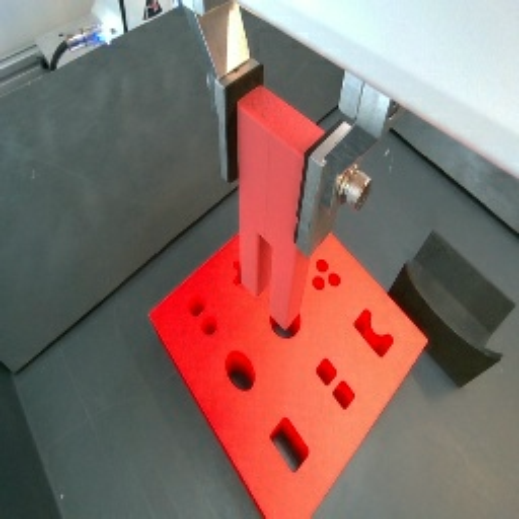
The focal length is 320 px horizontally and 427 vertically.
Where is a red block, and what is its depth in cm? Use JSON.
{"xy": [294, 376], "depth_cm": 34.0}
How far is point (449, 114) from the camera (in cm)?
6.9
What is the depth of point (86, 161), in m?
0.383
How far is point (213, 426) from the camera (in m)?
0.316
